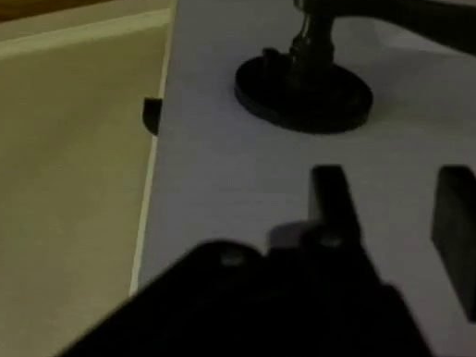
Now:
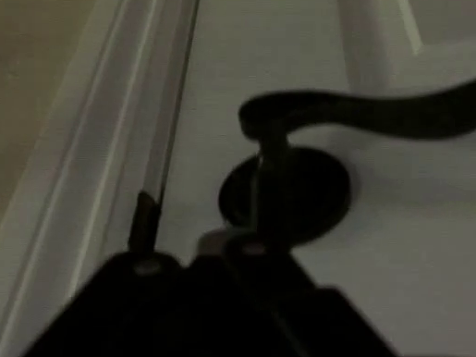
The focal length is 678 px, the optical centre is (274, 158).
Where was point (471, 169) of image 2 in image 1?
out of view
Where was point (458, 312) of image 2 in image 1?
out of view
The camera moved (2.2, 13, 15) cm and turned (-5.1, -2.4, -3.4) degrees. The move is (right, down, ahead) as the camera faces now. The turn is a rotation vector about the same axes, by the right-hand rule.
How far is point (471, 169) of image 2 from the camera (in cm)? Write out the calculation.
In image 1: out of view, so can't triangulate
Estimated depth ≈ 31.6 cm
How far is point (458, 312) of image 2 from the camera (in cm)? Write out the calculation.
In image 1: out of view, so can't triangulate
Estimated depth ≈ 26.5 cm
